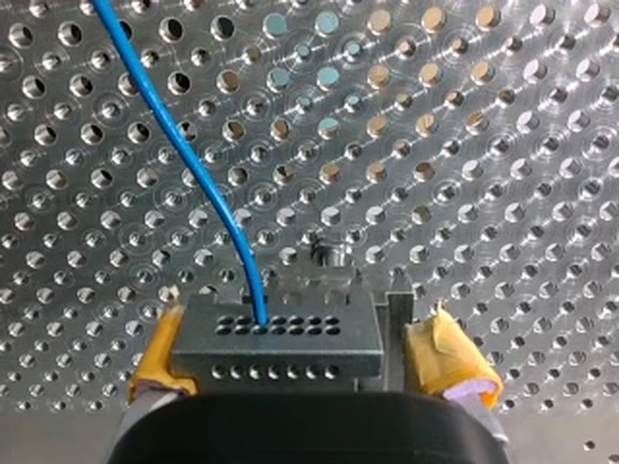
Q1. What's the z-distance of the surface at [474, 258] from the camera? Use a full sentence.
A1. The camera sees the surface at [474, 258] at a depth of 10.6 in.

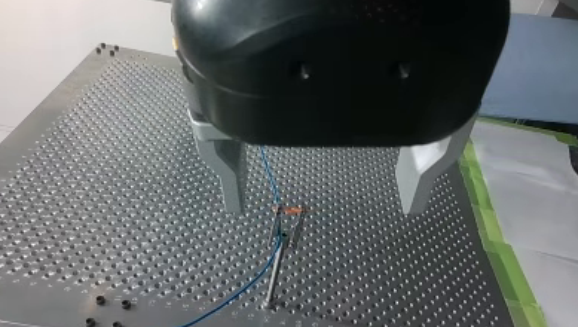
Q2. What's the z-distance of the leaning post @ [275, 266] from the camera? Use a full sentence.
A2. The camera sees the leaning post @ [275, 266] at a depth of 20.3 in.

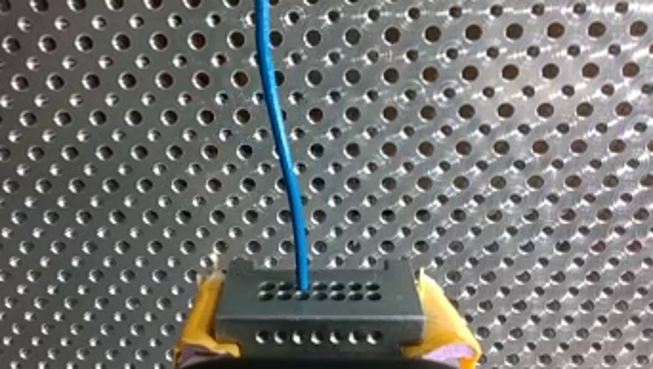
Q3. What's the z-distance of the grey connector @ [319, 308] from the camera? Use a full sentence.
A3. The camera sees the grey connector @ [319, 308] at a depth of 4.3 in.

